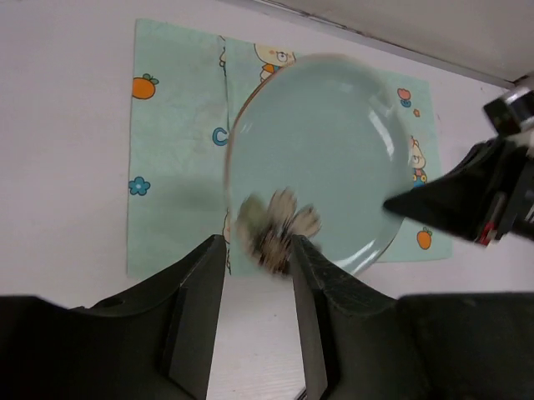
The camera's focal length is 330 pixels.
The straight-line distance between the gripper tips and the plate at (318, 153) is 15.7 centimeters.
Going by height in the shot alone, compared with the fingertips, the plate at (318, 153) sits higher.
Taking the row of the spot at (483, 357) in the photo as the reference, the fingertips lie above it.
